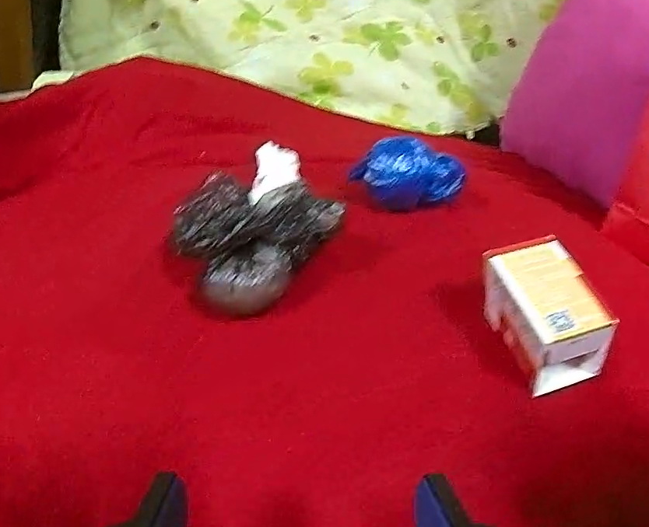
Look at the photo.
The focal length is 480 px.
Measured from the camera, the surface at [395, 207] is 416 mm away.
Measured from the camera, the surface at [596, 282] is 371 mm away.
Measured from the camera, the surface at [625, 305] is 348 mm away.
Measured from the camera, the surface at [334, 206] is 330 mm away.
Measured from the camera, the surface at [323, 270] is 339 mm away.
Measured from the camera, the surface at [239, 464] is 196 mm away.
